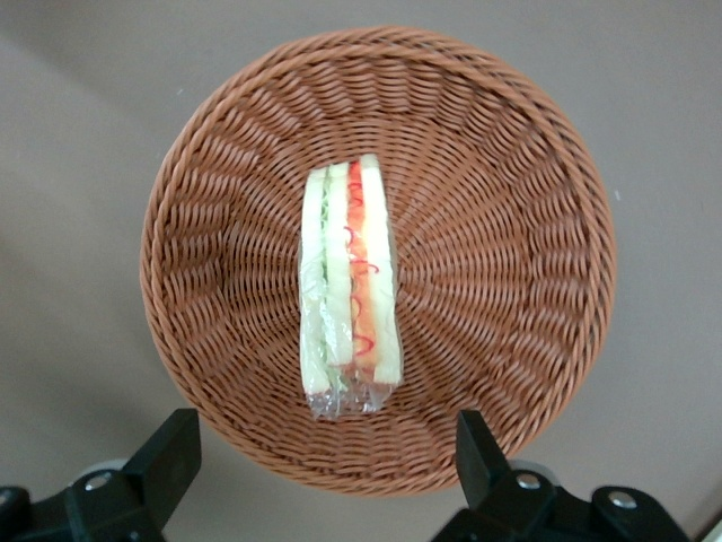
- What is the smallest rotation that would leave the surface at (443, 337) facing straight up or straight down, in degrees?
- 3°
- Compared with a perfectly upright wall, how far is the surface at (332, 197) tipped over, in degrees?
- 44°
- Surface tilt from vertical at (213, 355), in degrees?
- 32°
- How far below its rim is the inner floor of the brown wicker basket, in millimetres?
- 43 mm
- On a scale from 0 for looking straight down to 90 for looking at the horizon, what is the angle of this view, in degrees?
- 9°
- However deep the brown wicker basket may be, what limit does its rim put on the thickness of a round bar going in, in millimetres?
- 274 mm
